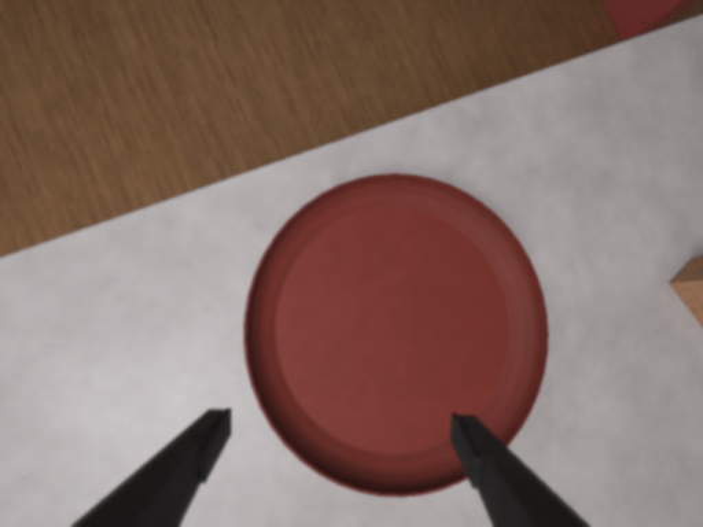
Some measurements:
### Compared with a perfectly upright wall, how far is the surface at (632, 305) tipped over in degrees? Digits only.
90

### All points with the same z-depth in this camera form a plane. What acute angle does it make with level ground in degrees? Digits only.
13

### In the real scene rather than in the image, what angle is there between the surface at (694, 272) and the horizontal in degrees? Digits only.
90

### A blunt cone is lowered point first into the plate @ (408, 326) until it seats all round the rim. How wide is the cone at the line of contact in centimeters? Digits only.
23.5

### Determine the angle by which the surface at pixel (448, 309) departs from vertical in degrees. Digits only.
90

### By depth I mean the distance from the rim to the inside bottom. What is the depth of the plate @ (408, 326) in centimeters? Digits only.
2.0

